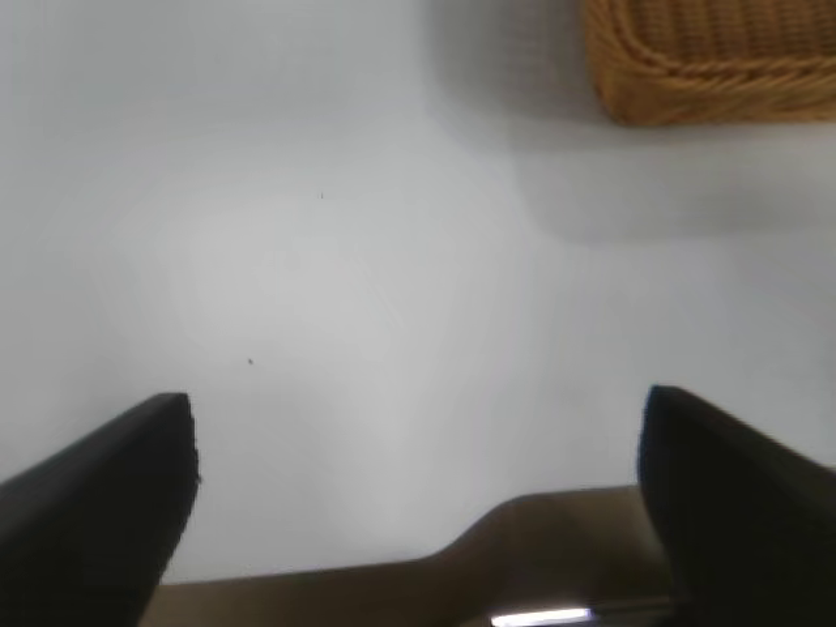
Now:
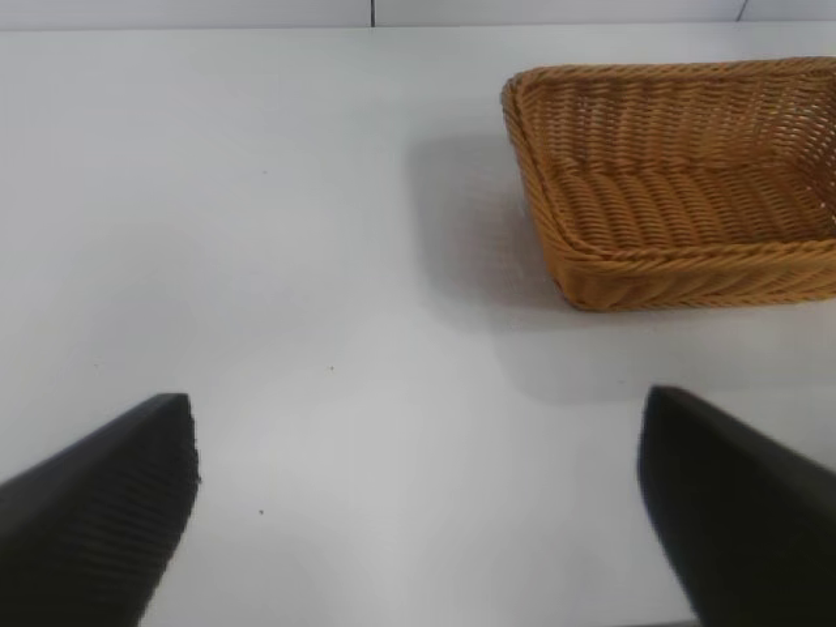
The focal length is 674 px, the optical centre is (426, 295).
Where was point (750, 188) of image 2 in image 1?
out of view
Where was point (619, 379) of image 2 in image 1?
[658, 211]
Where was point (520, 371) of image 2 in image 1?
[544, 200]
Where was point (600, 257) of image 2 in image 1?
[665, 72]
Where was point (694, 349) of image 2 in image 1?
[748, 175]
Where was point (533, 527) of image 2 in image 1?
[547, 378]
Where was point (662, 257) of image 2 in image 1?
[743, 74]
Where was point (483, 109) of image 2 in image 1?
out of view
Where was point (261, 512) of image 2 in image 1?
[251, 358]
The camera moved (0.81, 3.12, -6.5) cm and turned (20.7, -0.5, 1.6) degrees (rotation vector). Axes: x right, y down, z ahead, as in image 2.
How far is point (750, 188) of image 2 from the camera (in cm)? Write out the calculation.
In image 1: out of view, so can't triangulate
Depth ≈ 52.9 cm
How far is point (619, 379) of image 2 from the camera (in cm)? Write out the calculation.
In image 1: (658, 211)
Lens distortion: small
Without the rotation = (658, 211) rotated by (-20.7, 0.5, -1.6) degrees = (670, 451)
Shift in y = 451 - 379 = 72 px
Pixels from centre = 451 - 295 = 156 px
Depth = (focal length × move down - pixels from centre × move ahead) / shift = (674 × 3.12 - 156 × (-6.5)) / 72 = (2102.88 - (-1014)) / 72 = 3116.88 / 72 = 43.3 cm
